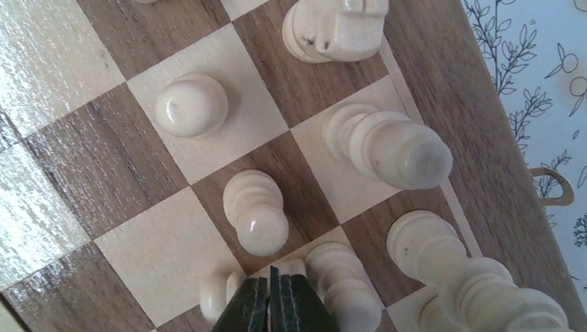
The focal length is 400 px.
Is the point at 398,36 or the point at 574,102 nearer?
the point at 398,36

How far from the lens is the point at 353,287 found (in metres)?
0.095

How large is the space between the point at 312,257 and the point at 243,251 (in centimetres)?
1.9

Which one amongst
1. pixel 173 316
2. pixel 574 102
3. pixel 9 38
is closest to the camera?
pixel 9 38

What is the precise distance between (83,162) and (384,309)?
0.308 feet

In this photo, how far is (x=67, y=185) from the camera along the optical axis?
0.097 m

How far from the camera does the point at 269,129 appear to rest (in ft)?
0.338

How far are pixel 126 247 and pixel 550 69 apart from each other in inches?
5.78

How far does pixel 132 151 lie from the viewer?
0.322 feet

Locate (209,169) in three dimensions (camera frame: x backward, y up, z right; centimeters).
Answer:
(-10.2, -0.1, -2.2)

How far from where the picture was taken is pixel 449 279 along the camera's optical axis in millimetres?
87

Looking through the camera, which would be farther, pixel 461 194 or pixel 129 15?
pixel 461 194

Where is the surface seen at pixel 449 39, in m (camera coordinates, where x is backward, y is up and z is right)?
(-0.105, 0.033, 0.041)

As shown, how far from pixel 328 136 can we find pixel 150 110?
0.147ft

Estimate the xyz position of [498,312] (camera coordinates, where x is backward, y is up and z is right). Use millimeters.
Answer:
(-74, -26, 37)

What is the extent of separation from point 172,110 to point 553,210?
14.4 centimetres

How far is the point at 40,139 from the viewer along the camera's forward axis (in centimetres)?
9.4

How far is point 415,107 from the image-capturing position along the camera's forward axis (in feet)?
0.354

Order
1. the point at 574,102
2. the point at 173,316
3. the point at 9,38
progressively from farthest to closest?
the point at 574,102, the point at 173,316, the point at 9,38

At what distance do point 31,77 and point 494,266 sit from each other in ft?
0.372

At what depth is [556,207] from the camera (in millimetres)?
150

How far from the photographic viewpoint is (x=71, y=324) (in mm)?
105
